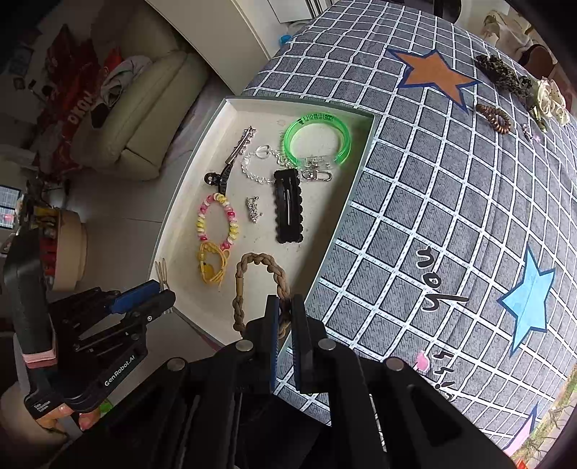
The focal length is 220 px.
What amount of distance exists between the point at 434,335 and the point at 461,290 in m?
0.055

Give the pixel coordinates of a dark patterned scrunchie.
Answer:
(505,74)

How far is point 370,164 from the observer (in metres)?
0.223

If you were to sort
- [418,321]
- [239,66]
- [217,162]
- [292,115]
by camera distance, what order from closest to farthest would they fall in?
[418,321]
[292,115]
[217,162]
[239,66]

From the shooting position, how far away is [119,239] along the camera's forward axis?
1.234 m

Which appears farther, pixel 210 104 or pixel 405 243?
pixel 210 104

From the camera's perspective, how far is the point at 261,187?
0.845ft

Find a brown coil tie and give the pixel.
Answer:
[494, 117]

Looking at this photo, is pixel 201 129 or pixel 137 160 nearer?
pixel 137 160

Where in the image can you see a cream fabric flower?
[550,99]

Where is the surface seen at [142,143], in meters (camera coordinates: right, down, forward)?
(-0.598, -0.437, 0.738)

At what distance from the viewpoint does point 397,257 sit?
0.204m

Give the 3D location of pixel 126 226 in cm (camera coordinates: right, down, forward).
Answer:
(-104.5, -13.1, 121.3)

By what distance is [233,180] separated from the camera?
0.273 m

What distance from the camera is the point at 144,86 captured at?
1.941 ft

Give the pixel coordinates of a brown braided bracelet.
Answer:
(252, 285)

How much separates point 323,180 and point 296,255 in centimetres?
8.8

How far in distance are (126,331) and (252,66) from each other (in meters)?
0.999

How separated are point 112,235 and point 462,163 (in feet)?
5.973

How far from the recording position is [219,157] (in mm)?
290

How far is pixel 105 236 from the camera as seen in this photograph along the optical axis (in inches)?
51.89
